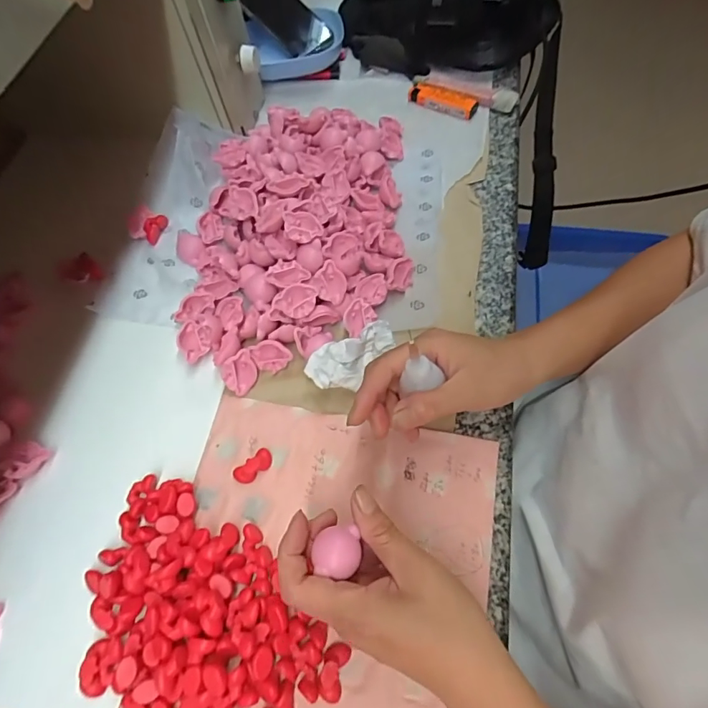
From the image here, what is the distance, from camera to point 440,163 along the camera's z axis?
1.566 ft

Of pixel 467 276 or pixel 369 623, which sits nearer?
pixel 369 623

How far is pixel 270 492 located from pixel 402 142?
388 mm

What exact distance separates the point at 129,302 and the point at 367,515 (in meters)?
0.298

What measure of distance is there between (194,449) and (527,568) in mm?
291

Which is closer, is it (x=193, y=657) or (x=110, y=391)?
(x=193, y=657)

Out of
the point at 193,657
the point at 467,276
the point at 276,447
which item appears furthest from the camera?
the point at 467,276

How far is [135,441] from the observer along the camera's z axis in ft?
1.289

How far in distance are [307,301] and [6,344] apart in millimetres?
269

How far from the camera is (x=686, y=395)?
247 millimetres

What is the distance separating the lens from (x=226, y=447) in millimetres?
364

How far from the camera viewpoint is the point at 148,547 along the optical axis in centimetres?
31.9

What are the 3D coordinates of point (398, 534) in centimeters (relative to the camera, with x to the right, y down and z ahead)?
(2.6, 10.6, 26.4)

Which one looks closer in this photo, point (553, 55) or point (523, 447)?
point (523, 447)

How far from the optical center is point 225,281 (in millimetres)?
416

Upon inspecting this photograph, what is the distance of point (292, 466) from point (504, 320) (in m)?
0.219

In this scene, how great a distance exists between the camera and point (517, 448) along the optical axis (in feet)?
1.240

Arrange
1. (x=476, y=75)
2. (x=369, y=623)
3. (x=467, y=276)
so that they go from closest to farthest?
(x=369, y=623), (x=467, y=276), (x=476, y=75)

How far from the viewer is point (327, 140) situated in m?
0.466

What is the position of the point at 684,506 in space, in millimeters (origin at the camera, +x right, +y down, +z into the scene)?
(163, 76, 223)

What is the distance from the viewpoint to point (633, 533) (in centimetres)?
24.5

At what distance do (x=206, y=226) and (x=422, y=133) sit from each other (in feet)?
0.854

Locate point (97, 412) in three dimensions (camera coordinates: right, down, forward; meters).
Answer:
(-0.217, 0.049, 0.382)
